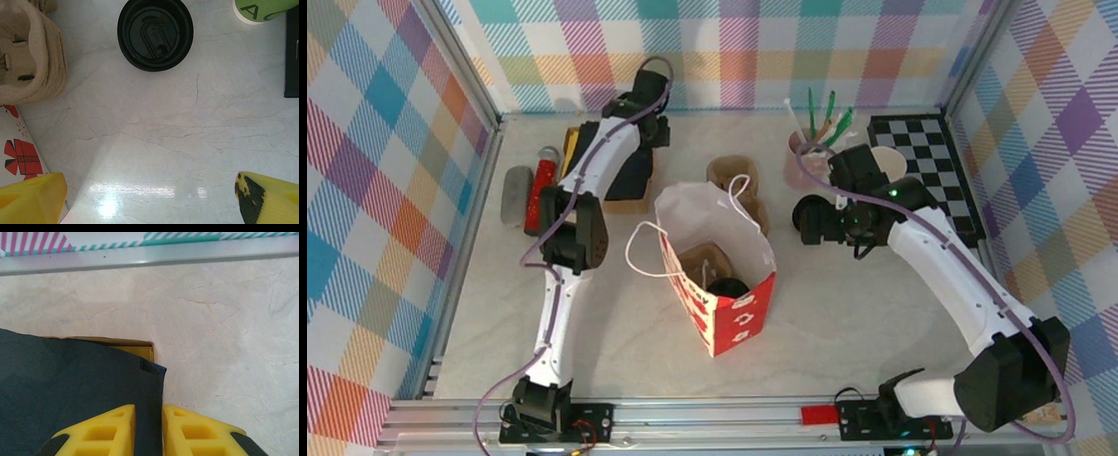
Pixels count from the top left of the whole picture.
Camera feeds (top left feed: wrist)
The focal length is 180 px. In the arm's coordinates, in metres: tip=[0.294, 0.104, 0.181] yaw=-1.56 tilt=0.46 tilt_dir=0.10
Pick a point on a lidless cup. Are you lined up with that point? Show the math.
Lidless cup: pixel (266, 9)
Spot straight below the gripper: (155, 137)
Gap right in the picture ≈ 0.127 m
Gap up in the picture ≈ 0.148 m
Picture right, in the arm's axes = (cos(yaw), sin(yaw)) = (cos(-1.56), sin(-1.56)) = (0.011, -1.000)
Picture up, in the arm's axes = (-sin(yaw), cos(yaw)) = (1.000, 0.011)
Move = gap right · picture right + gap up · picture up = 0.127 · (0.011, -1.000) + 0.148 · (1.000, 0.011) = (0.149, -0.125) m
New position = tip + move = (0.294, 0.104) + (0.149, -0.125) = (0.443, -0.021) m
Distance to move = √(0.149² + (-0.125)²) = 0.194 m
Lined up (within 0.02 m)? 0.194 ≥ 0.02, so no
